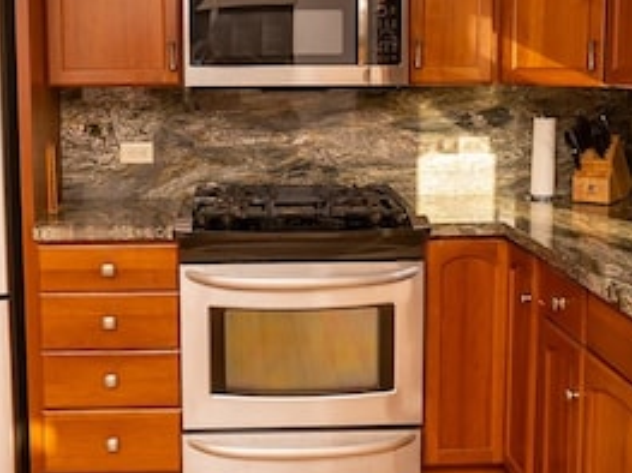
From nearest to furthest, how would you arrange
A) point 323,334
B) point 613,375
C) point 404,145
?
point 613,375 < point 323,334 < point 404,145

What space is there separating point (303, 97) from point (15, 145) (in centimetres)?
110

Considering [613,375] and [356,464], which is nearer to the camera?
[613,375]

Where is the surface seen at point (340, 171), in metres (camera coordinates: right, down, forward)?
(0.09, -0.25, 3.78)

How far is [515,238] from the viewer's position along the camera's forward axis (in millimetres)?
3148

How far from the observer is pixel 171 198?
371 centimetres

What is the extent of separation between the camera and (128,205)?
3.59m

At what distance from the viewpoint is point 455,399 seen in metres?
3.33

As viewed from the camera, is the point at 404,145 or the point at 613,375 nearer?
the point at 613,375

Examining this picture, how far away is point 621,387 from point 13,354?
6.09 ft

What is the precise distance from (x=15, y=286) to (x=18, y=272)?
0.17 feet

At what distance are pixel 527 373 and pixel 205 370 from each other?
1005mm

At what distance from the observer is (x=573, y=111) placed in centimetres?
387

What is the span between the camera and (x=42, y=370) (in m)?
3.20

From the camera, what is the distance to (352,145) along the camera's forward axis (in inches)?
149

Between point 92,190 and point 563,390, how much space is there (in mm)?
1845

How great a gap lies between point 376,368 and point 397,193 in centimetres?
80

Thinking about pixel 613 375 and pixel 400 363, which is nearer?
pixel 613 375

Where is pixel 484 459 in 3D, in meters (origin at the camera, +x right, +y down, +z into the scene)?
(0.56, 0.74, 3.38)

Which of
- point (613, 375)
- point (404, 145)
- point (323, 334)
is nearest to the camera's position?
point (613, 375)

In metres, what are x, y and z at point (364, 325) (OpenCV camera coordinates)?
(0.15, 0.28, 3.23)

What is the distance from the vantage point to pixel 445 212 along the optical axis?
348 cm

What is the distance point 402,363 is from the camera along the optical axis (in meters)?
3.25
